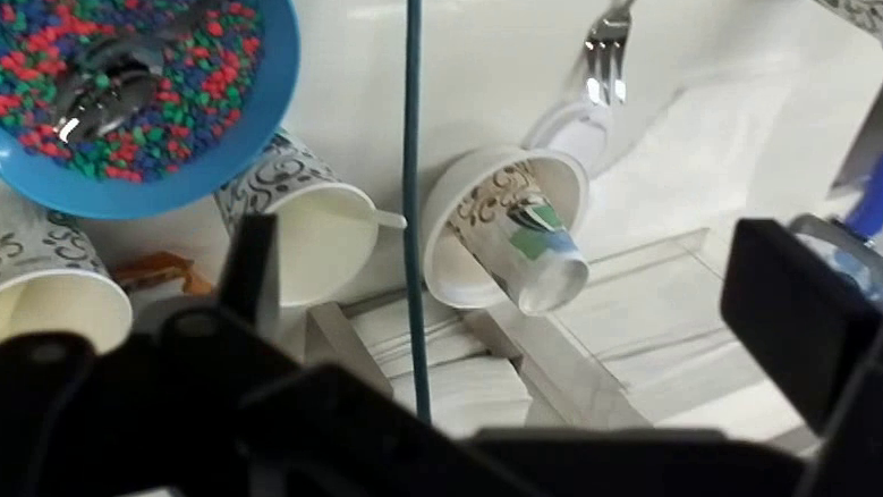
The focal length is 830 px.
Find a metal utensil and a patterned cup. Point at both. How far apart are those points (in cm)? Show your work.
Metal utensil: at (606, 38), depth ≈ 66.8 cm
Patterned cup: at (289, 185), depth ≈ 46.7 cm
Offset in the image plane ≈ 26.7 cm
Depth offset = 66.8 - 46.7 = 20.1 cm
Distance = √(offset in the image plane² + depth offset²) = √(26.7² + 20.1²) = 33.4 cm
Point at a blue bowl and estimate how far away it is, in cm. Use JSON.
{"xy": [52, 185], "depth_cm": 45.1}
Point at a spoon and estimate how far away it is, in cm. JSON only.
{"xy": [108, 86], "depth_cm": 46.0}
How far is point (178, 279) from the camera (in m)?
0.594
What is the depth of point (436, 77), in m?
0.613
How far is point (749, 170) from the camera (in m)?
0.881
